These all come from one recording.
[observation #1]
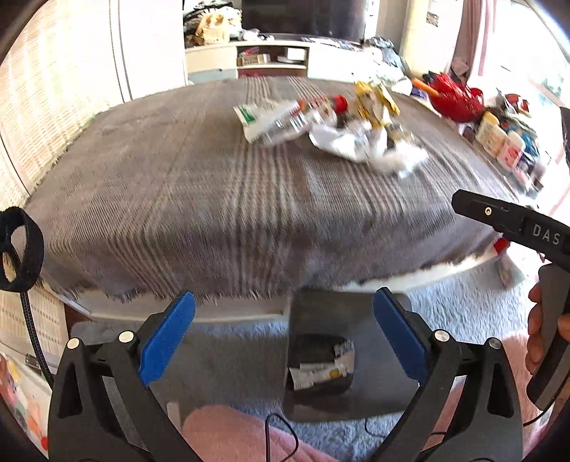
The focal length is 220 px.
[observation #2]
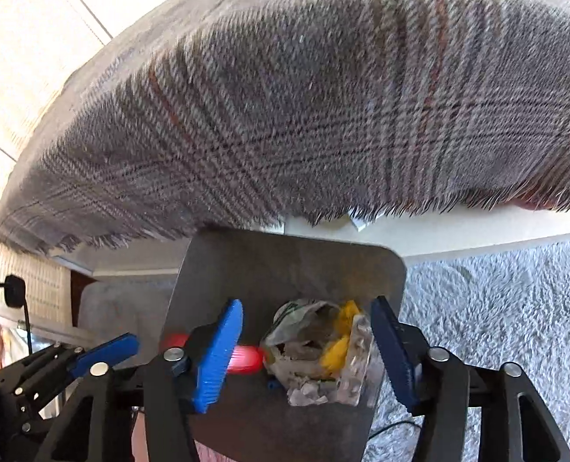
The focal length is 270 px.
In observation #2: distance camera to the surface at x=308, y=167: 155 mm
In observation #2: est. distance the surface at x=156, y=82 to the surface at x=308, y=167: 98 mm
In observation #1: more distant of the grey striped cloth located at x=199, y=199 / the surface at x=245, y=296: the surface at x=245, y=296
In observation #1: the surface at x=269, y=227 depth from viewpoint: 181 mm
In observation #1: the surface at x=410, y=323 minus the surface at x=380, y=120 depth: -169 mm
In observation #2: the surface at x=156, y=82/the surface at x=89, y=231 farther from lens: the surface at x=89, y=231
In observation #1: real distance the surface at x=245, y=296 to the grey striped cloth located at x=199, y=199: 153 mm
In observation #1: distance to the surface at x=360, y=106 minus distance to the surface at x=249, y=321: -195 mm
